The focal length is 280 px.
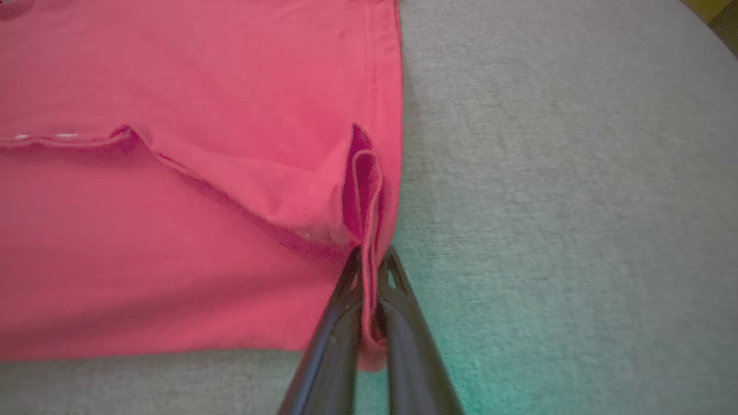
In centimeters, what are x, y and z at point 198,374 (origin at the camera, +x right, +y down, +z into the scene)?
(-5.8, 4.9, 9.5)

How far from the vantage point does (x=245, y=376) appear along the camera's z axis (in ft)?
0.315

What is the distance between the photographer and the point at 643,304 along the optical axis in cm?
11.1

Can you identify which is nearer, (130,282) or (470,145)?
(130,282)

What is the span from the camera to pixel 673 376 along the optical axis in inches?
4.07

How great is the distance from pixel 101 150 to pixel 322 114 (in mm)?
96

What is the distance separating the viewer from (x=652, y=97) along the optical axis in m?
0.151

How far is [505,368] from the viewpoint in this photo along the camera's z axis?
0.101m

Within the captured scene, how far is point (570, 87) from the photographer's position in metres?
0.148

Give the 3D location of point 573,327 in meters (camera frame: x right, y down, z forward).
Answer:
(0.079, 0.037, 0.107)

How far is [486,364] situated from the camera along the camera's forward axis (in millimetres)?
101

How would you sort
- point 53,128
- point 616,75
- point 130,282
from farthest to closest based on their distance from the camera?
point 616,75, point 53,128, point 130,282

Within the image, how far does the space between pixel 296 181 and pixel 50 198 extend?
0.337 feet

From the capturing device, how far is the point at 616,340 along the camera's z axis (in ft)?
0.350

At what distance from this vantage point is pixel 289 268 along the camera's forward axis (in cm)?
10.3

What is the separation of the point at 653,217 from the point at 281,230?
16.4 cm

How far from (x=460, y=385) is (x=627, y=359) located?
0.068 m

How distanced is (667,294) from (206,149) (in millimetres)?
204

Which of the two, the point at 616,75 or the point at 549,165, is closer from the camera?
the point at 549,165

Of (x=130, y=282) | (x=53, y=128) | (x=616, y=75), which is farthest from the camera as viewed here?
(x=616, y=75)

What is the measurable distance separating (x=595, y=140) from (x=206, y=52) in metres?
0.202

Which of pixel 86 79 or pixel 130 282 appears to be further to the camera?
pixel 86 79

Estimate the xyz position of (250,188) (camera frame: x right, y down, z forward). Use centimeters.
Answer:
(-4.2, -1.5, 10.1)
